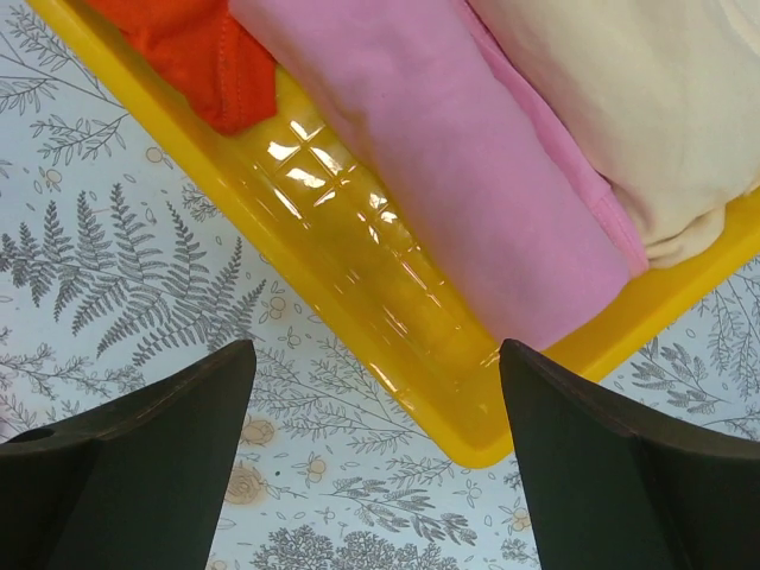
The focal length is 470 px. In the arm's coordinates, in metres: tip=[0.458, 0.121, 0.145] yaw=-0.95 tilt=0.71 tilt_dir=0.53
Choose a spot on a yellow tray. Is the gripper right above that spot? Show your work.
Yellow tray: at (315, 213)
Going straight down, the gripper lands at: (363, 288)
Gap right in the image: about -0.027 m
Gap up in the image: about 0.043 m
Image right, in the arm's axes = (cos(yaw), sin(yaw)) = (cos(-0.95), sin(-0.95)) = (0.582, -0.813)
Image up, in the arm's axes = (-sin(yaw), cos(yaw)) = (0.813, 0.582)
Move = gap right * image right + gap up * image up = -0.027 * (0.582, -0.813) + 0.043 * (0.813, 0.582) = (0.019, 0.047) m
New position = tip + move = (0.458, 0.121) + (0.019, 0.047) = (0.477, 0.168) m
Length of the move = sqrt(0.019^2 + 0.047^2) = 0.051 m
Lined up (within 0.02 m)? 0.051 >= 0.02, so no
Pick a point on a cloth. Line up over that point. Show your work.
Cloth: at (650, 82)
Going straight down, the gripper lands at: (363, 288)
Gap right in the image: about 0.121 m
Gap up in the image: about 0.098 m
Image right, in the arm's axes = (cos(yaw), sin(yaw)) = (cos(-0.95), sin(-0.95)) = (0.582, -0.813)
Image up, in the arm's axes = (-sin(yaw), cos(yaw)) = (0.813, 0.582)
Move = gap right * image right + gap up * image up = 0.121 * (0.582, -0.813) + 0.098 * (0.813, 0.582) = (0.150, -0.041) m
New position = tip + move = (0.458, 0.121) + (0.150, -0.041) = (0.608, 0.080) m
Length of the move = sqrt(0.150^2 + (-0.041)^2) = 0.156 m
Already lined up (within 0.02 m)? 0.156 >= 0.02, so no
